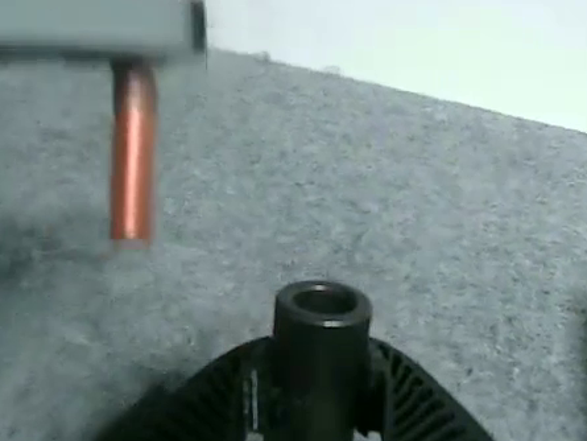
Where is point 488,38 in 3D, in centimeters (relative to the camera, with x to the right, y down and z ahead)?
(13.2, -12.3, 39.8)

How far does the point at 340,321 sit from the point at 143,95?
2.48 inches

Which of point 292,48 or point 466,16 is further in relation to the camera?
point 292,48

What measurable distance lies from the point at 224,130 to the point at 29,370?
0.20 m

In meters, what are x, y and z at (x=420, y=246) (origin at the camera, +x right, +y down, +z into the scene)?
(0.065, 0.013, 0.303)

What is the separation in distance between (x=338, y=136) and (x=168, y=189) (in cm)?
11.7

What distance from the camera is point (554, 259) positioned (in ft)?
0.97

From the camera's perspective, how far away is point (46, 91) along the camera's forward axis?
16.67 inches

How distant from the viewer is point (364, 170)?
1.174 ft

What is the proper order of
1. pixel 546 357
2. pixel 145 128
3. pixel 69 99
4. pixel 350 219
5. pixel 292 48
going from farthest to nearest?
pixel 292 48 > pixel 69 99 > pixel 350 219 > pixel 546 357 > pixel 145 128

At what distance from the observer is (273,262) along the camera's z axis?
29.1cm

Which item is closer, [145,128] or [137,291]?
[145,128]

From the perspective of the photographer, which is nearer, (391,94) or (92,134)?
(92,134)

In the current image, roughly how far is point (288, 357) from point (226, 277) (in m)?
0.17

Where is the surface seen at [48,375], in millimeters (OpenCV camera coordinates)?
(-94, 60, 237)

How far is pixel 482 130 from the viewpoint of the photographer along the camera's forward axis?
1.315 ft

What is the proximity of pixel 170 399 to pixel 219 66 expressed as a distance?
391 millimetres

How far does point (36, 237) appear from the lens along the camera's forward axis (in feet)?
0.99

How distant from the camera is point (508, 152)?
378 mm

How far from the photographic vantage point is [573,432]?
0.22 meters

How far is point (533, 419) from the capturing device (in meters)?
0.22

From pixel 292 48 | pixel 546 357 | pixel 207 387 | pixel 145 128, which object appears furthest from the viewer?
pixel 292 48

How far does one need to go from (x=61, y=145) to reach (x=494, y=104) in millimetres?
288
